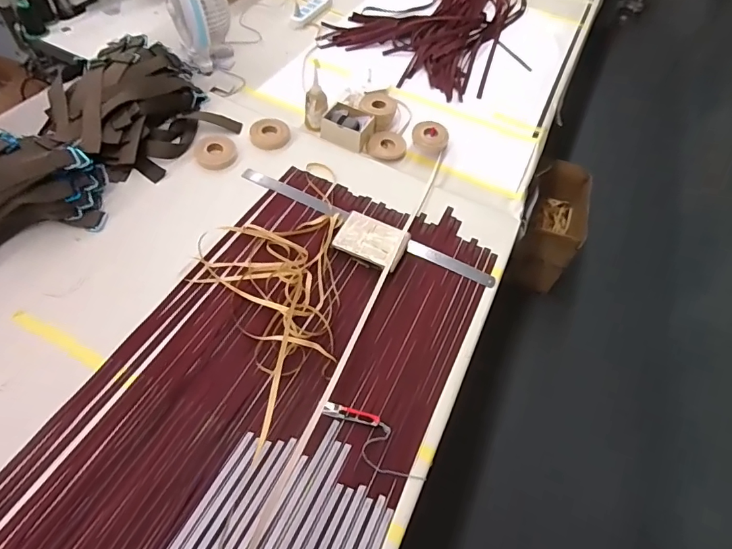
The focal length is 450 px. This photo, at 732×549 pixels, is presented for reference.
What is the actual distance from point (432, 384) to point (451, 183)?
547mm

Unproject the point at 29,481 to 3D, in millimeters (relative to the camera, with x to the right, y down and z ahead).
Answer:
(-494, 302, 706)

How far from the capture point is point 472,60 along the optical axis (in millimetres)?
1464

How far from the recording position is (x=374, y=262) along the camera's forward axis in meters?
0.958

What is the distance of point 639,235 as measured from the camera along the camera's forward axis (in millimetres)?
2113

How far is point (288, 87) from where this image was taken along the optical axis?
1319 millimetres

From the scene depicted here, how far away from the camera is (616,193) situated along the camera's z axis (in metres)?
2.245

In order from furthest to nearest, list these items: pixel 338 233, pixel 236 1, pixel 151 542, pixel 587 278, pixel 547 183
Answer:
pixel 587 278 > pixel 547 183 > pixel 236 1 > pixel 338 233 > pixel 151 542

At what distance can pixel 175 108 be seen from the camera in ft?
3.756

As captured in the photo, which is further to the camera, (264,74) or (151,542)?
(264,74)

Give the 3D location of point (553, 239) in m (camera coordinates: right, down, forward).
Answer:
(0.720, -0.135, 1.708)

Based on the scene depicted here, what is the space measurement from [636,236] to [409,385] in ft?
5.919

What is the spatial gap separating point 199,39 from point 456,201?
2.677 ft

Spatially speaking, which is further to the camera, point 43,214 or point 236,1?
point 236,1

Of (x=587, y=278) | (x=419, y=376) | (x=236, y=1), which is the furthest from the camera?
(x=587, y=278)

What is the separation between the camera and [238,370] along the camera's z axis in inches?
32.88

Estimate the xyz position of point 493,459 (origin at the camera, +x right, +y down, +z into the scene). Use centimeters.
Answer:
(42.6, 60.8, 154.2)

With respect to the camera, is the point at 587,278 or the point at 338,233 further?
the point at 587,278

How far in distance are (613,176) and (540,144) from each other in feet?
4.335

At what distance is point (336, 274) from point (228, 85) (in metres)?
0.722

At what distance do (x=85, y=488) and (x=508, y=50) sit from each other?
168.6 cm

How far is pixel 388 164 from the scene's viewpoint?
1.193 metres

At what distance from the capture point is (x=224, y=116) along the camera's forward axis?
3.880 feet
